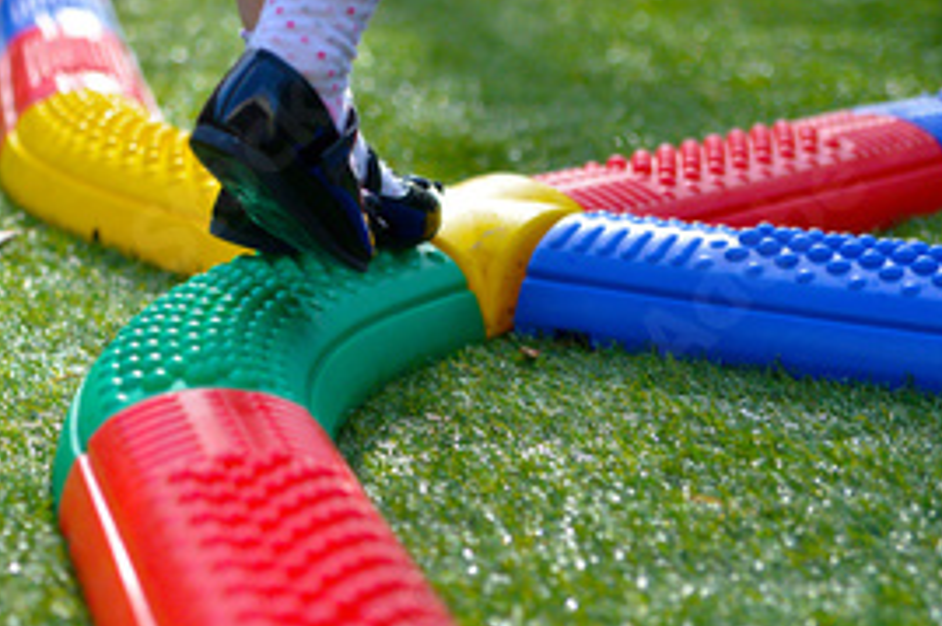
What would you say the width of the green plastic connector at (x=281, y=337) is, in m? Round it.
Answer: 0.1 m
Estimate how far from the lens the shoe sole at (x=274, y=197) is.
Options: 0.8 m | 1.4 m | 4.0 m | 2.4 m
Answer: 1.4 m
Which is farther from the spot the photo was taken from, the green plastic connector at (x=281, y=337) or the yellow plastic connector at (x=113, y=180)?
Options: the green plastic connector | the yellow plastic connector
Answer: the yellow plastic connector
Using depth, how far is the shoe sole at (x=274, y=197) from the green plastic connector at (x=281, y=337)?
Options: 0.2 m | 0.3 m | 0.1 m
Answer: 0.1 m
